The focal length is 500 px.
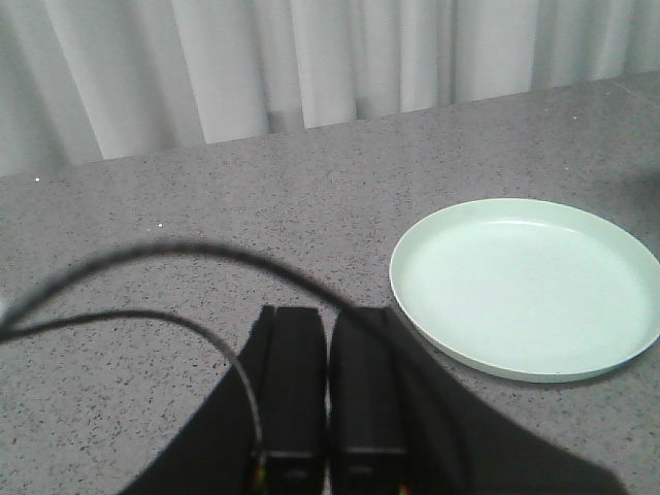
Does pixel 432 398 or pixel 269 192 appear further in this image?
pixel 269 192

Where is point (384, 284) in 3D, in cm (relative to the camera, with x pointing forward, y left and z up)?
(39.8, -4.2, -4.7)

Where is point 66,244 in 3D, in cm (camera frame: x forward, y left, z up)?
(49.8, 25.8, -2.0)

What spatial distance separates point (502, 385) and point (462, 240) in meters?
0.143

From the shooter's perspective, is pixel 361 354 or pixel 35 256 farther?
pixel 35 256

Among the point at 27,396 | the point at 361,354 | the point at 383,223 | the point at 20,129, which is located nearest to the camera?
the point at 361,354

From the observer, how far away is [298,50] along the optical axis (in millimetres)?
607

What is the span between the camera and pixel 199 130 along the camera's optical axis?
2.228ft

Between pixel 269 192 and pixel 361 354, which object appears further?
pixel 269 192

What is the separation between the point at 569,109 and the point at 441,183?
8.81 inches

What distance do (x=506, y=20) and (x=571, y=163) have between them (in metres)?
0.220

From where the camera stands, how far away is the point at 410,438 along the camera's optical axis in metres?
0.078

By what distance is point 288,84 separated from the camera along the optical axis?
26.47 inches

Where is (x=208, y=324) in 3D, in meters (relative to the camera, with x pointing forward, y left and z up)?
(0.384, 0.093, -0.076)

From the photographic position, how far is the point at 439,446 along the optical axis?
0.226ft

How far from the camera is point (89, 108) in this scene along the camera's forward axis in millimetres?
617

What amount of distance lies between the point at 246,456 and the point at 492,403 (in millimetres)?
266

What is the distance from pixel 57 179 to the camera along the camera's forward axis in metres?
0.618

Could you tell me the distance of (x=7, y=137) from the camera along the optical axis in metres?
0.650

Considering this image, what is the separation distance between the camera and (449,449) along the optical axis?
6.8cm

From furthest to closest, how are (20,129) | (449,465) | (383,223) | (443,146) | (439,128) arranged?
1. (20,129)
2. (439,128)
3. (443,146)
4. (383,223)
5. (449,465)

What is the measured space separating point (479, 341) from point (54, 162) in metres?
0.625

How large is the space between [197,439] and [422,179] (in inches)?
18.50
